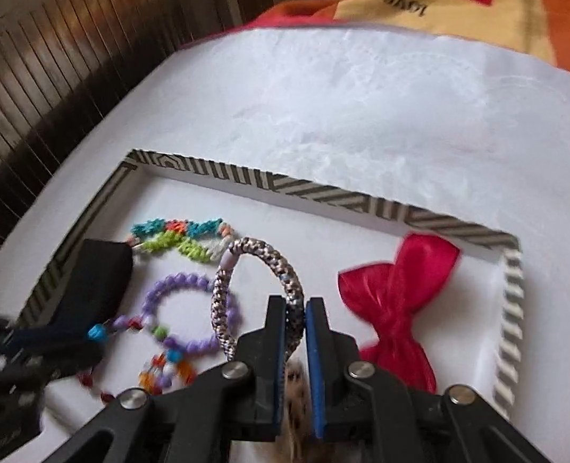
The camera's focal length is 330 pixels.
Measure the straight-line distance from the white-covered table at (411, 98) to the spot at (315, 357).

10.2 inches

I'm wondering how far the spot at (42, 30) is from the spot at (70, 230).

13.2 inches

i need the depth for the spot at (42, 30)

11.7 inches

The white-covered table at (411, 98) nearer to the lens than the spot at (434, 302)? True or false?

false

